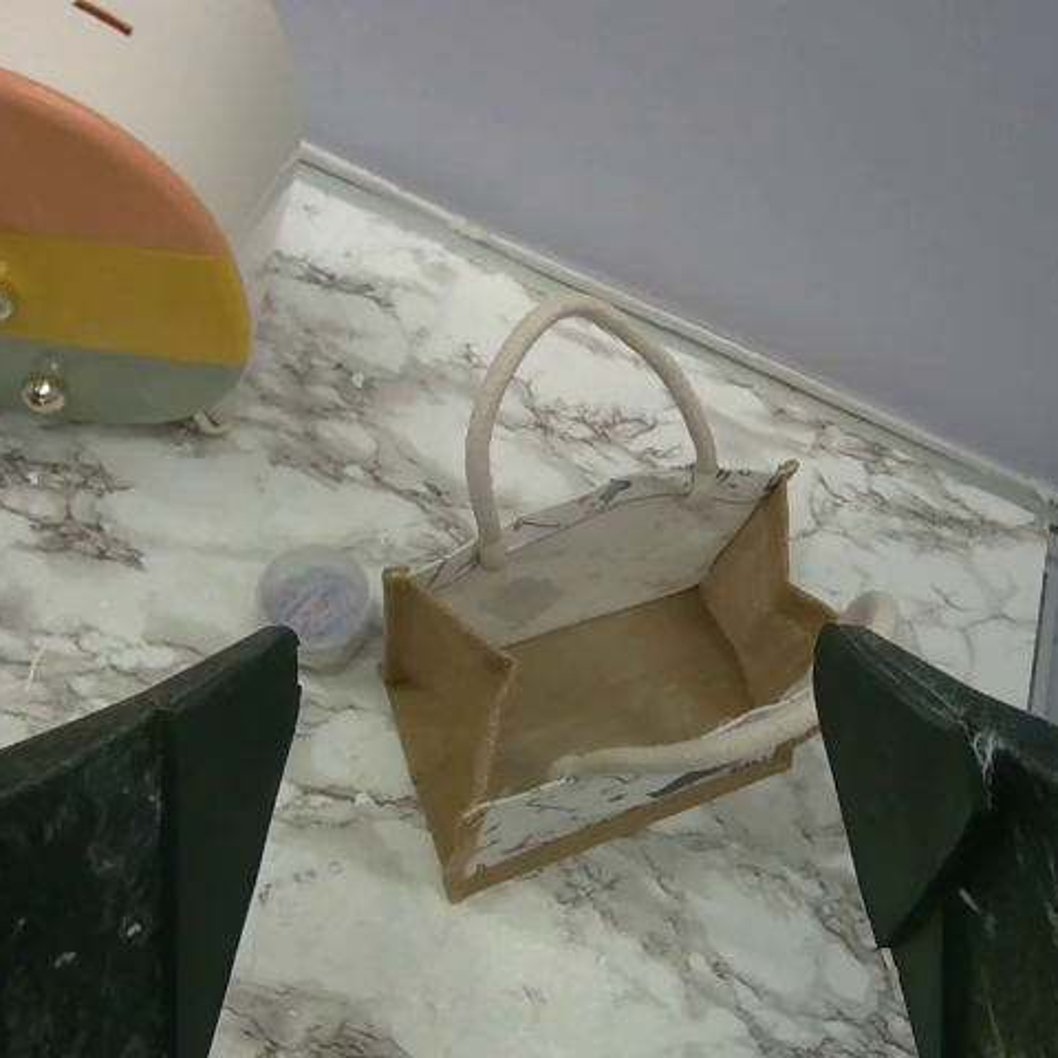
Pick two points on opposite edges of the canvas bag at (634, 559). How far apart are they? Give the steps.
Physical span ~ 21.0 cm
Opposite edges: (387, 635), (786, 513)
Span in pixels = sqrt((786 - 387)**2 + (635 - 513)**2) = 417 px
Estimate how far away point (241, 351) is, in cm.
46.4
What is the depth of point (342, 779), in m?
0.477
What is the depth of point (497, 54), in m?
0.573
